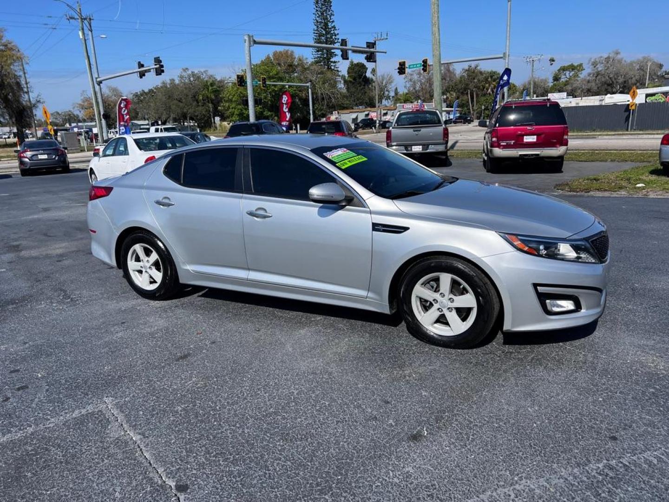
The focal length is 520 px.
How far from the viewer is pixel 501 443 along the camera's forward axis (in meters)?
2.82

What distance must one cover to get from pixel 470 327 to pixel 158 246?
3082mm

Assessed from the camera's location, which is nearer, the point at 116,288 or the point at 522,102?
the point at 116,288

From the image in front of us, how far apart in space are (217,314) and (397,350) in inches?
73.2

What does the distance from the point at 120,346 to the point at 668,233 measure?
272 inches

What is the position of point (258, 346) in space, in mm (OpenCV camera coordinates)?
(-606, 761, 4148)

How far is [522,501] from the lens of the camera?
2396 millimetres

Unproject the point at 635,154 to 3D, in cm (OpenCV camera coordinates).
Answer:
(1003, -321, 1733)

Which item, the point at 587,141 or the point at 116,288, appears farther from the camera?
the point at 587,141

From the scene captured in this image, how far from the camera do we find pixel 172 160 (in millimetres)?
5203

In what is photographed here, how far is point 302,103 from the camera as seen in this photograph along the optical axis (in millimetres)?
76938

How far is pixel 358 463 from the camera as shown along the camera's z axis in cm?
271

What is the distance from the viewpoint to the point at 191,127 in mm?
56688

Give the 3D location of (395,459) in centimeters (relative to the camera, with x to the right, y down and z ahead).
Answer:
(32, 109, 273)

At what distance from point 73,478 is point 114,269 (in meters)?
4.34

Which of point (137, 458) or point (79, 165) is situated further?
point (79, 165)

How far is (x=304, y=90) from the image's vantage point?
7681cm

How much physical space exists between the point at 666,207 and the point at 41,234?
10.8 meters

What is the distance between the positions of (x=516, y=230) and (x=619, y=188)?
8.65 m

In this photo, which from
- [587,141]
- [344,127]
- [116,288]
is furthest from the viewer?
[587,141]

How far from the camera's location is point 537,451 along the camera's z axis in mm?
2740

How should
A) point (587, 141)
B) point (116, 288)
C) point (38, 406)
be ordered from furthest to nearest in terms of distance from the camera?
point (587, 141), point (116, 288), point (38, 406)

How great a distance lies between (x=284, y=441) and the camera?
9.60 feet
